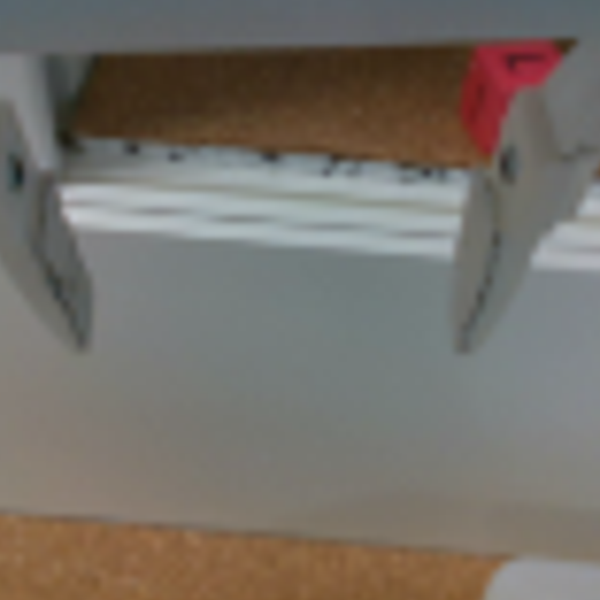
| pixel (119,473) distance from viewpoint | 47.7 cm |
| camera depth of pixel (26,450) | 46.6 cm |
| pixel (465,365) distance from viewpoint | 38.2 cm |
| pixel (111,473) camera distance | 47.7 cm |
